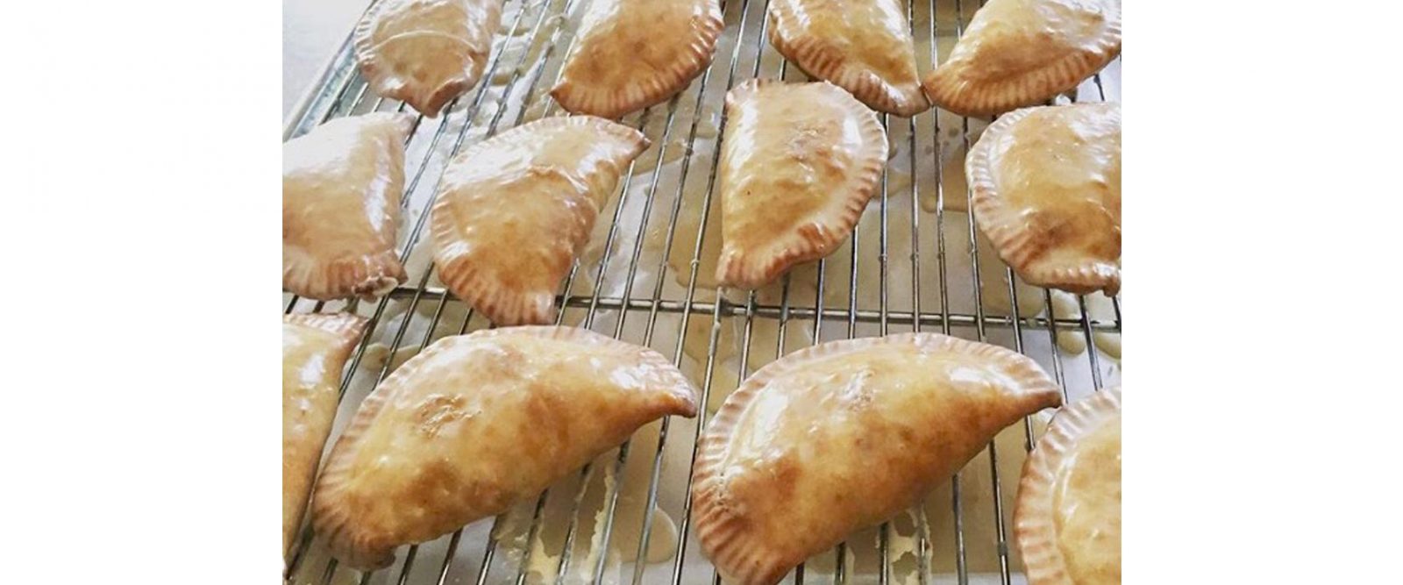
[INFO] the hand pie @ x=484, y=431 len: 0.120 meters
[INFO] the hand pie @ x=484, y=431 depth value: 0.457 meters
